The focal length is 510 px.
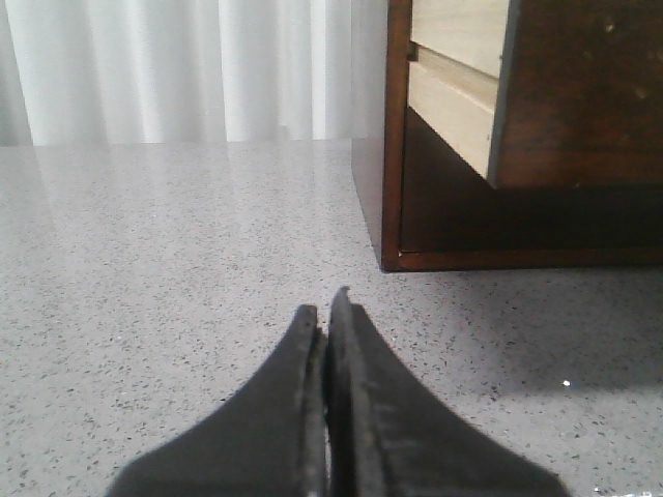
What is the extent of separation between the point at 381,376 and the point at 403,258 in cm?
27.0

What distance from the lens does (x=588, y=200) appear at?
336 mm

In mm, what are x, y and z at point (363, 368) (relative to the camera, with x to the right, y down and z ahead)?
(5, 23, 81)

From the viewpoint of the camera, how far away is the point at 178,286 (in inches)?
13.34

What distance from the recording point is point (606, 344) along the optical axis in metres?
0.271

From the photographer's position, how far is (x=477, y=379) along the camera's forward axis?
247 mm

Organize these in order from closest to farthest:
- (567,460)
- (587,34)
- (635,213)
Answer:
(587,34)
(567,460)
(635,213)

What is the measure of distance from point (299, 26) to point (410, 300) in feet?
1.633

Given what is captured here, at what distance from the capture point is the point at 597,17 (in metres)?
0.154

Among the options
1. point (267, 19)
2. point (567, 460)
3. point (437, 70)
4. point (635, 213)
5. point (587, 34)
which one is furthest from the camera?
point (267, 19)

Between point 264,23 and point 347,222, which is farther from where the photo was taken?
point 264,23

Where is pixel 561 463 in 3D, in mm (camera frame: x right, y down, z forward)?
(90, 93, 200)

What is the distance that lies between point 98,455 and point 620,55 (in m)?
0.239

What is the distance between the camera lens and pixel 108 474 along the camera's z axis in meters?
0.198

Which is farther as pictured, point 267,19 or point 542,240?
point 267,19

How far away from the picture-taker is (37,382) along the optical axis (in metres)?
0.250

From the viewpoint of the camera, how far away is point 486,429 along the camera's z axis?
0.712 ft

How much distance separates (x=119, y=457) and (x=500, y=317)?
209 mm

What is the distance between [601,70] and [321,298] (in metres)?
0.206

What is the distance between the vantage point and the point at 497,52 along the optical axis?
0.169 metres

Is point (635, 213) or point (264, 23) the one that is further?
point (264, 23)

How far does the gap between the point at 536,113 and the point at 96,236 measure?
0.368m

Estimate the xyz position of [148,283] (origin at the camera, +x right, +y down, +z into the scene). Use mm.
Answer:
(-124, 39, 344)
